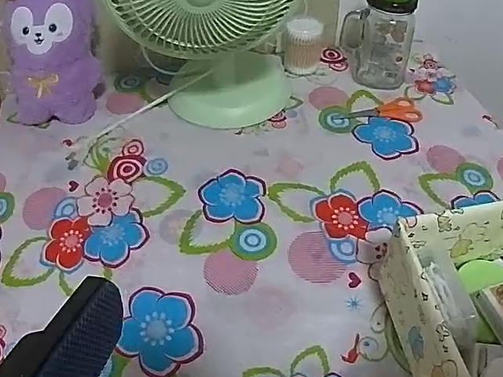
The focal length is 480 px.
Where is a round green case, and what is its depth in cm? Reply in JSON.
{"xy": [486, 275], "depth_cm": 43.9}
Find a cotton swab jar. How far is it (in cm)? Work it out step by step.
Pixel: (304, 46)
Endpoints: (303, 18), (303, 75)
Apparent span = 75 − 18 = 57 px
Physical span ≈ 8.7 cm
Distance from the camera = focal length × physical span ÷ apparent span = 480 × 8.7 ÷ 57 = 73.3 cm
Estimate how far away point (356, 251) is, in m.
0.489
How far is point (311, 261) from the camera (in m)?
0.475
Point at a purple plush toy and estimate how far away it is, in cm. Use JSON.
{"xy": [52, 52], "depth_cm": 54.3}
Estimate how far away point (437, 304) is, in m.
0.334
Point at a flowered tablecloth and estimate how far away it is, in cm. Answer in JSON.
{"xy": [228, 263], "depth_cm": 46.5}
